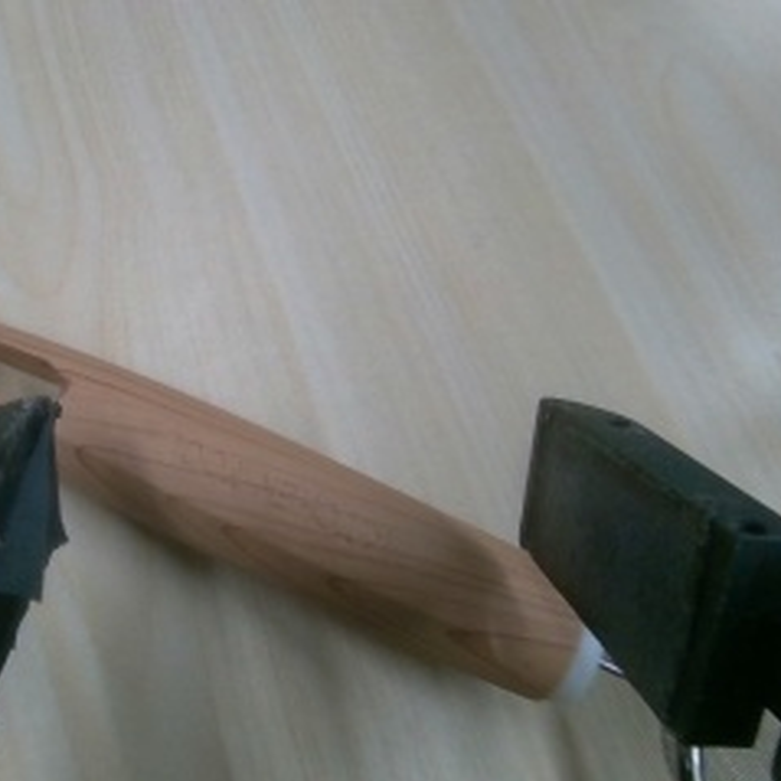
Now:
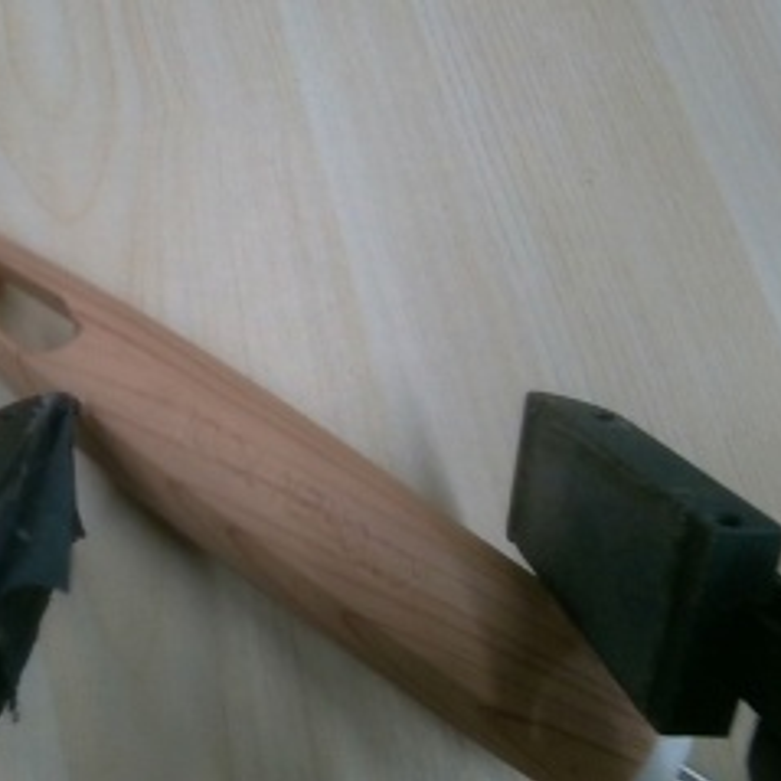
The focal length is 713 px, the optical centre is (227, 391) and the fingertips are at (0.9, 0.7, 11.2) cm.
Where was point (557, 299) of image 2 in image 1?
[460, 341]
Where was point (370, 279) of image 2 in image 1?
[306, 333]
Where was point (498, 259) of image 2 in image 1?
[410, 311]
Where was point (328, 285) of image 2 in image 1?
[271, 341]
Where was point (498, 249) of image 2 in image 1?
[409, 303]
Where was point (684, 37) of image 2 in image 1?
[540, 125]
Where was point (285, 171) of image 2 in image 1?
[227, 247]
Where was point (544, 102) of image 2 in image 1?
[435, 182]
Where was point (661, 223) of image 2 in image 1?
[538, 275]
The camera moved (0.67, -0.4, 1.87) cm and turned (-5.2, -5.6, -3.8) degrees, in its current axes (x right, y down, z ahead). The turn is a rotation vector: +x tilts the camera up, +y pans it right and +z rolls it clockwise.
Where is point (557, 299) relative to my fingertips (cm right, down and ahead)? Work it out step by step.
Match in image 1: (460, 341)
Lens distortion: small
Without the rotation = (460, 341) rotated by (5.2, 5.6, 3.8) degrees = (548, 291)
Disparity in x = 548 - 557 = -9 px, too small to triangulate
Depth by eye ≈ 13.0 cm
Right of the camera = (x - centre x) * depth / focal length = (557 - 227) * 13.0 / 713 = 6.0 cm
Down from the camera = (y - centre y) * depth / focal length = (299 - 391) * 13.0 / 713 = -1.7 cm
From the fingertips = (right, down, depth) - fingertips = (6.0, -1.7, 13.0) - (0.9, 0.7, 11.2) = (5.1, -2.4, 1.8) cm
Between the fingers? no
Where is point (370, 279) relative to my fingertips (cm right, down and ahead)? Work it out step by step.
Match in image 1: (306, 333)
Lens distortion: small
Without the rotation = (306, 333) rotated by (5.2, 5.6, 3.8) degrees = (385, 274)
Disparity in x = 385 - 370 = 15 px
Pixels from centre = 385 - 227 = 158 px
Depth = (focal length * move right - pixels from centre * move ahead) / disparity = (713 * 0.67 - 158 * 1.87) / 15 = (477.71 - 295.46) / 15 = 182.25 / 15 = 12.2 cm
Right of the camera = (x - centre x) * depth / focal length = (370 - 227) * 12.2 / 713 = 2.4 cm
Down from the camera = (y - centre y) * depth / focal length = (279 - 391) * 12.2 / 713 = -1.9 cm
From the fingertips = (right, down, depth) - fingertips = (2.4, -1.9, 12.2) - (0.9, 0.7, 11.2) = (1.5, -2.6, 1.0) cm
Between the fingers? no
